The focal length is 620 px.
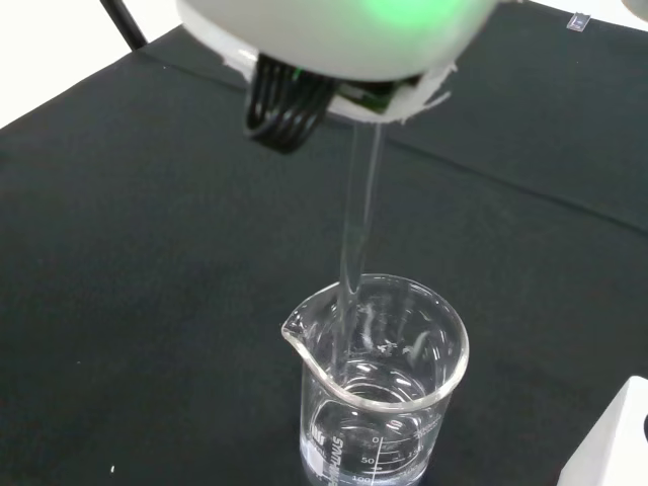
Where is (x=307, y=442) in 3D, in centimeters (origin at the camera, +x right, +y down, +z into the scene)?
(-0.9, 8.9, 27.8)

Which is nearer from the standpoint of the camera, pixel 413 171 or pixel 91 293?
pixel 91 293

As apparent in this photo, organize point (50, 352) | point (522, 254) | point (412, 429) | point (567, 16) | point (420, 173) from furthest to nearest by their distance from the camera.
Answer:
point (567, 16), point (420, 173), point (522, 254), point (50, 352), point (412, 429)

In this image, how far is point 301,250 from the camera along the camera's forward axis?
0.41 metres

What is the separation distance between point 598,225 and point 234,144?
0.28m

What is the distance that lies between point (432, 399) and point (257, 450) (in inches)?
4.72

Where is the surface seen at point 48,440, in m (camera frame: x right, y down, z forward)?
(-0.138, 0.098, 0.309)

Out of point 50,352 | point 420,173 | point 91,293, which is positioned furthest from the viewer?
point 420,173

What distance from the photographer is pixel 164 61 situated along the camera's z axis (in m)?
0.58

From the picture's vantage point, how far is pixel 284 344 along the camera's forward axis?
35.7 centimetres

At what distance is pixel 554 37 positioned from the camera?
65.4cm

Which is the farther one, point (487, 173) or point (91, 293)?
point (487, 173)

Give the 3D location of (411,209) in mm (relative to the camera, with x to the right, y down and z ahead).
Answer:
(61, -25, 448)

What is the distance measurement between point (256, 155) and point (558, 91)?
293 mm

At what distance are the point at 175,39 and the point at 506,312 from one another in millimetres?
422

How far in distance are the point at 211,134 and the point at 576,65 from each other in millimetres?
367

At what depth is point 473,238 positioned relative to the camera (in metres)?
0.43

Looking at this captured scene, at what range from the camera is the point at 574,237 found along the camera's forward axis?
435 millimetres

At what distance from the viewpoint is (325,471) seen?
27.6 cm

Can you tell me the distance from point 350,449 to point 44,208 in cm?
29.1

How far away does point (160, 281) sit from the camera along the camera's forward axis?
387mm

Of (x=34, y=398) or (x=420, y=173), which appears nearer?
(x=34, y=398)

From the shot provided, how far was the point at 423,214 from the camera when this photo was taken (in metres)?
0.44
